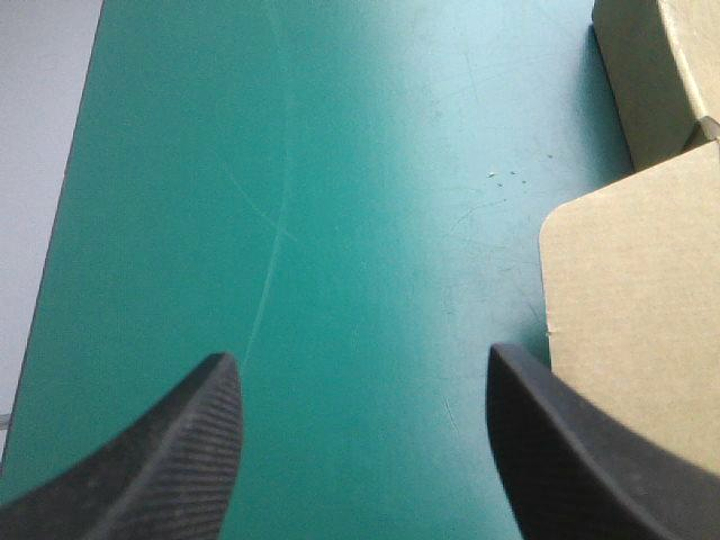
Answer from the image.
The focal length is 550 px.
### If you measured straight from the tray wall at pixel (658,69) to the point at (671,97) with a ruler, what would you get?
2.4 cm

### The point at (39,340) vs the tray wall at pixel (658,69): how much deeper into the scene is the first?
7.4 cm

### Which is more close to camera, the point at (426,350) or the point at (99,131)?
the point at (426,350)

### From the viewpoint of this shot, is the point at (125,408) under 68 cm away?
yes

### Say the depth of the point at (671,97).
32.5 cm

